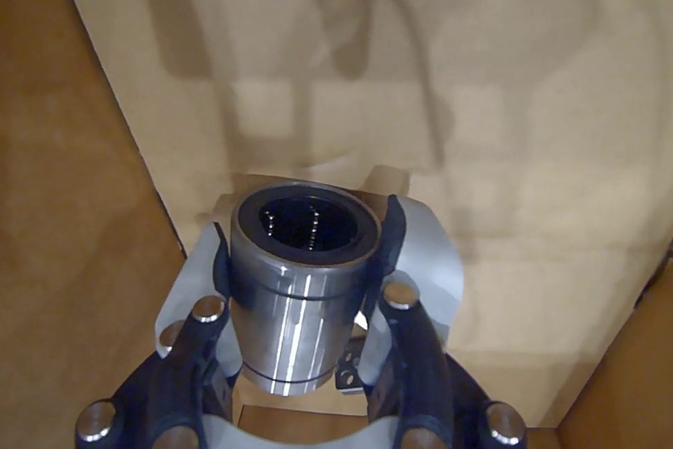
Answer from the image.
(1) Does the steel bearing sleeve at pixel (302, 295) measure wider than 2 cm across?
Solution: yes
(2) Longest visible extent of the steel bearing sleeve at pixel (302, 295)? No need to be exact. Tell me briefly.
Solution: I'd guess 8 cm.
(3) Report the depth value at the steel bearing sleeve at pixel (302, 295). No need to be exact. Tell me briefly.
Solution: Maybe 10 cm.
